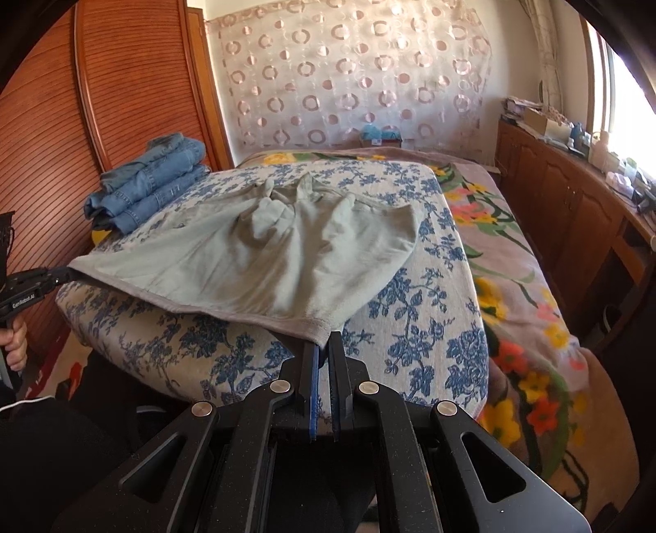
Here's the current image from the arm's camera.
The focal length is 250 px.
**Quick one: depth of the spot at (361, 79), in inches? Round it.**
Close to 61in.

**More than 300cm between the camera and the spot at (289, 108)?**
Nope.

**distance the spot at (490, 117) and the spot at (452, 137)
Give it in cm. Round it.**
Around 42cm, point to point.

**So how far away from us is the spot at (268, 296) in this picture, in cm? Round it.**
I'd estimate 19cm.

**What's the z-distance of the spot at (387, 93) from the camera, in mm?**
Close to 1593mm.

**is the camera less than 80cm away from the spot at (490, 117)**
Nope.

